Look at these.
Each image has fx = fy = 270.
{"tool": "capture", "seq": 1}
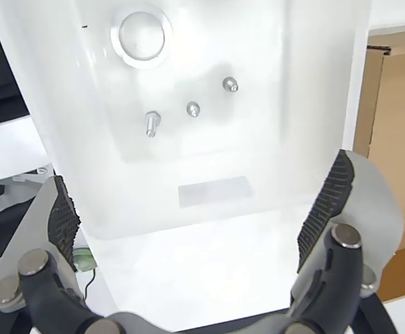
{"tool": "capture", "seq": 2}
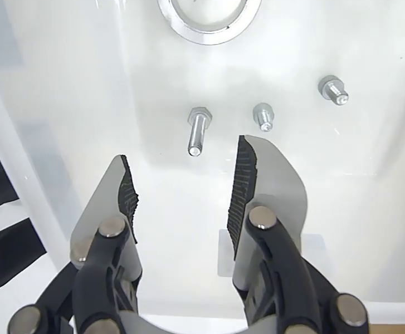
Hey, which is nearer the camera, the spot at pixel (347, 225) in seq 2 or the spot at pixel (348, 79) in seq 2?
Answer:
spot at pixel (348, 79) in seq 2
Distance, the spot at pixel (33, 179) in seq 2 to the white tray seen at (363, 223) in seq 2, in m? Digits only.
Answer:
0.240
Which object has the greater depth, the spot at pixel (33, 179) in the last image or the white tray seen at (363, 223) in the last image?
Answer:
white tray seen at (363, 223) in the last image
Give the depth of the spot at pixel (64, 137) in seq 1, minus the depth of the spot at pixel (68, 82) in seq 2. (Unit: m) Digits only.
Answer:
0.088
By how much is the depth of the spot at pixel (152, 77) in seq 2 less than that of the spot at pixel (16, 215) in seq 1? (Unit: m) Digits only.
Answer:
0.625
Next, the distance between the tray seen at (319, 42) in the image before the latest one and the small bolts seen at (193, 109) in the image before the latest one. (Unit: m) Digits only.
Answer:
0.135
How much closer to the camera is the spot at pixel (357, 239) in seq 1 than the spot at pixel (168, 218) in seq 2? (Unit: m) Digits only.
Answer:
0.156
